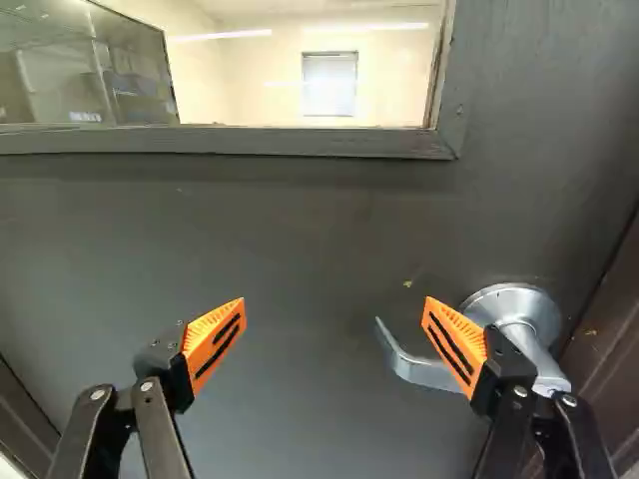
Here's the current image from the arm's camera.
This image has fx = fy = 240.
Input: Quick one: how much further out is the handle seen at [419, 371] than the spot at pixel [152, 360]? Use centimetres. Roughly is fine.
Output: 6 cm
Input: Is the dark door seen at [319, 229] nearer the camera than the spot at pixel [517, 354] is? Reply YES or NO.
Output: NO
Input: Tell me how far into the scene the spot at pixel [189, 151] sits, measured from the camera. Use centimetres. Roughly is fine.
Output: 20 cm
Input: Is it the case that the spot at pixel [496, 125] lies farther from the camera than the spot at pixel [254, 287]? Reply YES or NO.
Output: NO
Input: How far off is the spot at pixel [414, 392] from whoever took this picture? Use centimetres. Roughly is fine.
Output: 27 cm
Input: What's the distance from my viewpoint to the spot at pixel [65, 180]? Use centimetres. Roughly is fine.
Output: 25 cm
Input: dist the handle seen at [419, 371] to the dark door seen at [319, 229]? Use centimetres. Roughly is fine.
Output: 14 cm
